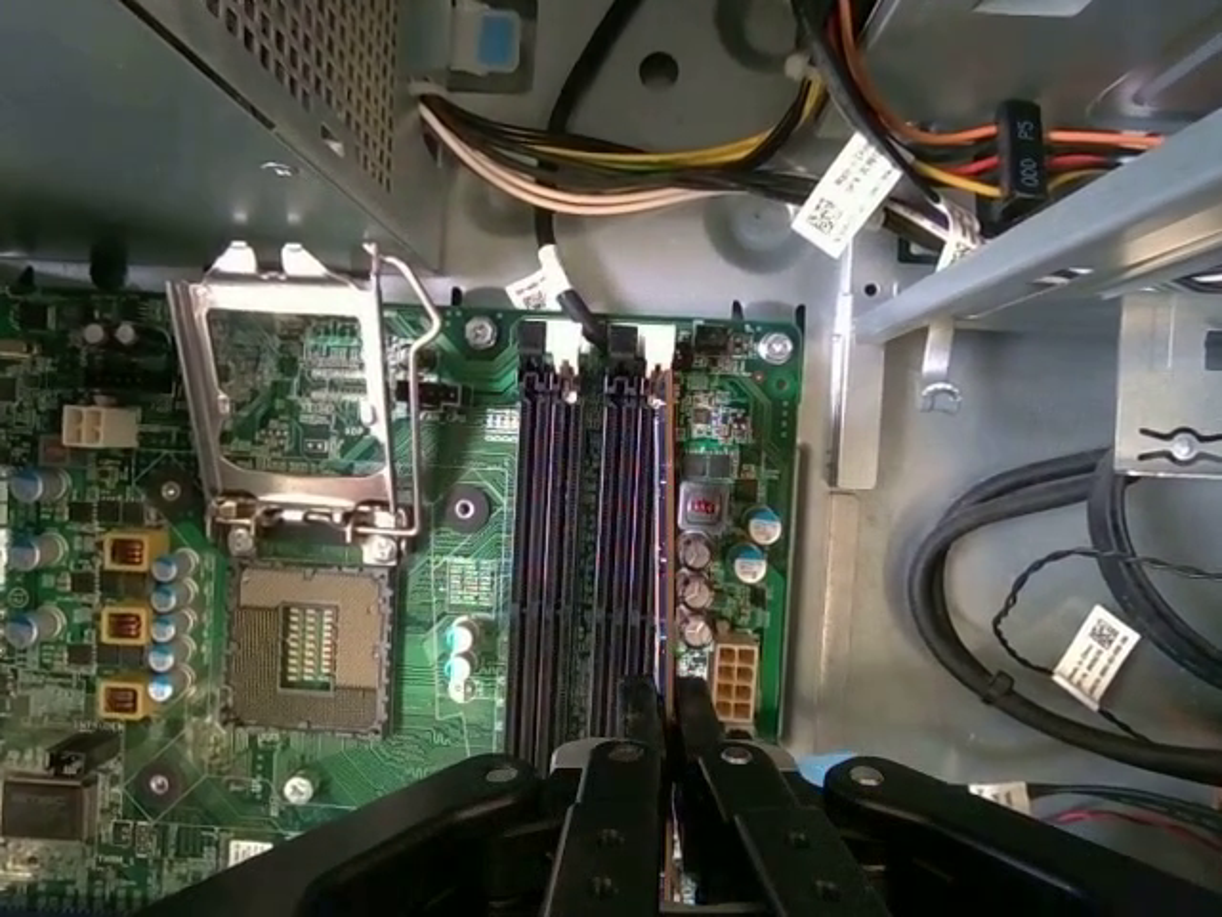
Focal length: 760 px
Moving from the ram to the CPU socket, does the horizontal pixel coordinate increase?
=> No
Suppose the picture is reflected across a vertical line. Would the CPU socket then sit to the right or left of the ram?
=> Right
